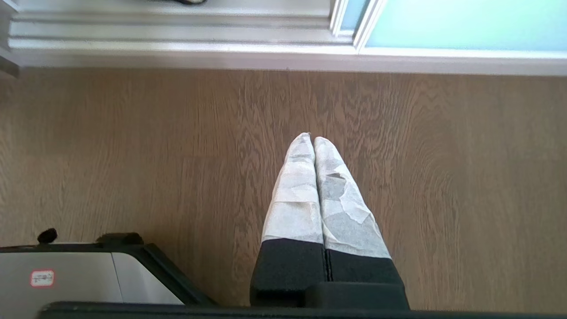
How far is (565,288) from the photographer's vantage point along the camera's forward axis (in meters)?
0.64

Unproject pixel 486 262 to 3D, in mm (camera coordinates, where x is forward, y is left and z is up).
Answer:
(643, -467, -237)

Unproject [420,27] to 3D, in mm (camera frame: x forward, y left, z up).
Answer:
(559, -271, 261)

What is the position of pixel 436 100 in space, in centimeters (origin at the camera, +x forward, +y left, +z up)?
(69.6, -37.7, 14.5)

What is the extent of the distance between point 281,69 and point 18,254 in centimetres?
60.0

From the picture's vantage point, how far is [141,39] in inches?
25.45

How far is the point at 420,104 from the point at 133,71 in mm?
716

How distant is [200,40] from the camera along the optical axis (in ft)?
2.13

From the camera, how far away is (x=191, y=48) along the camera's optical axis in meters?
0.65

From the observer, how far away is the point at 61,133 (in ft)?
2.25

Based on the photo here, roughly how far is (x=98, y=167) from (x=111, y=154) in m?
0.04

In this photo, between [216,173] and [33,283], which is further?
[216,173]

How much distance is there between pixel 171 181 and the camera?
66.7 cm

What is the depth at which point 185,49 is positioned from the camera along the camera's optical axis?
0.65m

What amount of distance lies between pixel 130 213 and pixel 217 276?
24.9cm

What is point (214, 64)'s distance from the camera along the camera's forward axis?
692 mm

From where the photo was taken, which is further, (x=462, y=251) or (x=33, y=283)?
(x=462, y=251)

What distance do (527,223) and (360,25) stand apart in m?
0.60

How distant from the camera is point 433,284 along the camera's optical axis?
2.083ft

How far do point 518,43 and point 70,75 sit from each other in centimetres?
105.6
